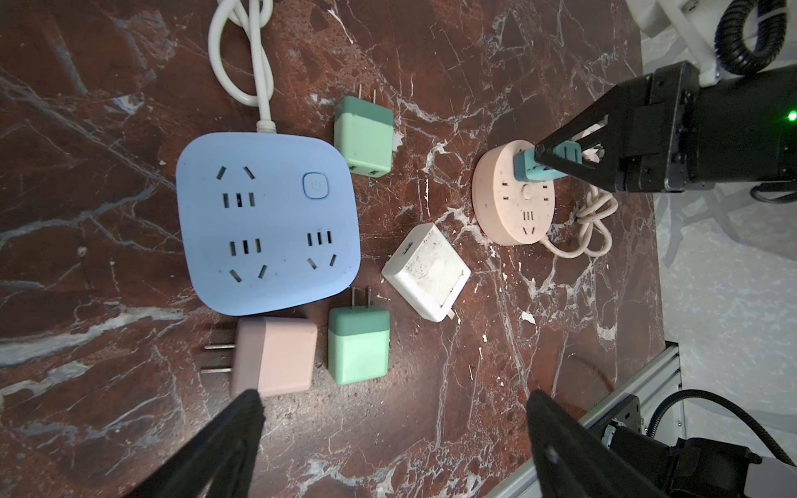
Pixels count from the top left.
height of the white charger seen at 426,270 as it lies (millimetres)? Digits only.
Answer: 32
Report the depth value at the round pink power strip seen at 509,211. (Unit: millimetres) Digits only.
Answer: 274
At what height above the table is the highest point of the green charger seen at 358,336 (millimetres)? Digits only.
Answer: 27
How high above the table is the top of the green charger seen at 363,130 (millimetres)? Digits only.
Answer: 27
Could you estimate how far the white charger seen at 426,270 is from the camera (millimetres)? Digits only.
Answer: 220
